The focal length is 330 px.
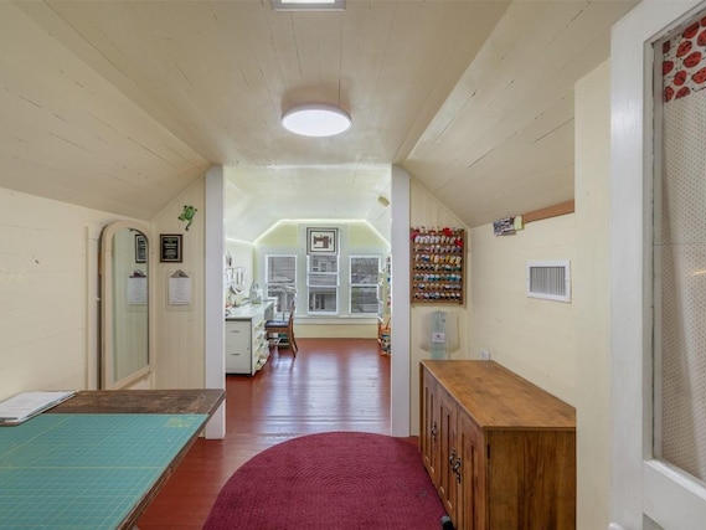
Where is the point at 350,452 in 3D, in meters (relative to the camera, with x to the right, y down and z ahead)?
(-0.02, 1.46, 2.56)

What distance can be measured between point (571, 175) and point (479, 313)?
140 cm

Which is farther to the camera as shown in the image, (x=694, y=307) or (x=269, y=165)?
(x=269, y=165)

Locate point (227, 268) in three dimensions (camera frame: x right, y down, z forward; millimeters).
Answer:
(-1916, 56, 4951)

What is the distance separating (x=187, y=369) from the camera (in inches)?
106

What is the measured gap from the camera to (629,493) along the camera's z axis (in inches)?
26.6

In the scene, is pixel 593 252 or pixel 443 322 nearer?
pixel 593 252

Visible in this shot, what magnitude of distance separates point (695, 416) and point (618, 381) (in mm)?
116

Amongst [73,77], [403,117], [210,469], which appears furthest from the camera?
[210,469]

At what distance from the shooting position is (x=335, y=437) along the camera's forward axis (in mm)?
2783

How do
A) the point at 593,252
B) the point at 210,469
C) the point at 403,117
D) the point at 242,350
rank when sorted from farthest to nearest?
the point at 242,350, the point at 210,469, the point at 403,117, the point at 593,252

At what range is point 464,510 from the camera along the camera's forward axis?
158cm

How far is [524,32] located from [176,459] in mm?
1805

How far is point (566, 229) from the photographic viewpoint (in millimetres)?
1688

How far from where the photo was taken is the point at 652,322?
647mm

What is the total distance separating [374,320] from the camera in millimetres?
6605

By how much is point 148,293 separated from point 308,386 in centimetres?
218

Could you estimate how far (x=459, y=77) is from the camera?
142cm

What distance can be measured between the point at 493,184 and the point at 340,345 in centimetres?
457

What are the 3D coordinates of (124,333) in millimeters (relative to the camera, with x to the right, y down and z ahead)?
(-1664, 496, 2347)

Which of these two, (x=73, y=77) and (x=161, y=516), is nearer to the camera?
(x=73, y=77)

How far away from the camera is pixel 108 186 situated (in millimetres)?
1960

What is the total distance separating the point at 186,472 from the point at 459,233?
2.75 metres
